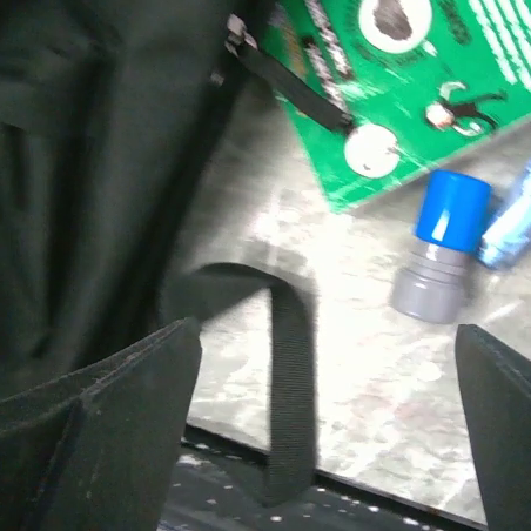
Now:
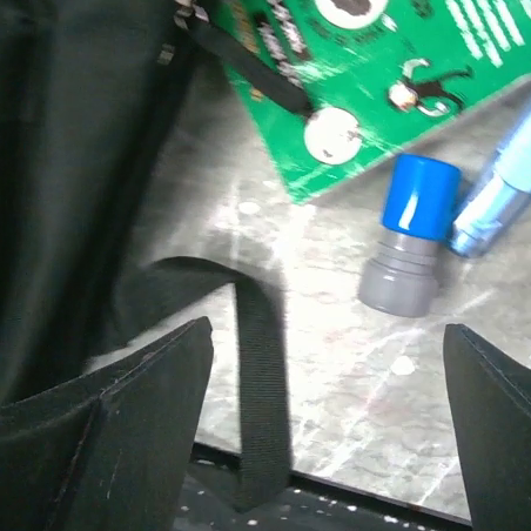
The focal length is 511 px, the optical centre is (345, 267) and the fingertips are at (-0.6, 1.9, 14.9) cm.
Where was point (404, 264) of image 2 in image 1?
[435, 273]
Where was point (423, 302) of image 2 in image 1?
[451, 310]
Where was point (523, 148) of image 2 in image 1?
out of view
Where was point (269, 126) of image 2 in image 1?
[312, 139]
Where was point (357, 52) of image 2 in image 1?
[398, 74]
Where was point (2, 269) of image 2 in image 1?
[60, 273]
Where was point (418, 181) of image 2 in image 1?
[451, 196]
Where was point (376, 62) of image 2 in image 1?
[416, 84]
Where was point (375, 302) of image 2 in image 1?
[405, 308]
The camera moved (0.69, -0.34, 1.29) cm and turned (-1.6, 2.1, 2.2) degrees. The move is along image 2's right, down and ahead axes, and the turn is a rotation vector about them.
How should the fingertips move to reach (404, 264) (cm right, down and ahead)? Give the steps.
In image 1: (435, 273)
Lens distortion: small
Corrected for the turn = (435, 273) rotated by (1.6, -2.1, -2.2) degrees = (416, 256)
Disparity in x = 416 - 404 = 12 px
Pixels from centre = 416 - 345 = 71 px
Depth = (focal length × move right - pixels from centre × move ahead) / disparity = (511 × 0.69 - 71 × 1.29) / 12 = (352.59 - 91.59) / 12 = 261 / 12 = 21.8 cm
Right of the camera = (x - centre x) × depth / focal length = (404 - 345) × 21.8 / 511 = 2.5 cm
Down from the camera = (y - centre y) × depth / focal length = (264 - 267) × 21.8 / 511 = -0.1 cm
Offset = (right, down, depth) - fingertips = (2.5, -0.1, 21.8) - (-0.6, 1.9, 14.9) = (3.1, -2.0, 6.9) cm
Between the fingers? no
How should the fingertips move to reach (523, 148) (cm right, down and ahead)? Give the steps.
In image 1: out of view, so can't triangulate
Depth ≈ 20.2 cm
Right of the camera = (x - centre x) × depth / focal length = (523 - 345) × 20.2 / 511 = 7.0 cm
Down from the camera = (y - centre y) × depth / focal length = (148 - 267) × 20.2 / 511 = -4.7 cm
Offset = (right, down, depth) - fingertips = (7.0, -4.7, 20.2) - (-0.6, 1.9, 14.9) = (7.6, -6.6, 5.3) cm
Between the fingers? no
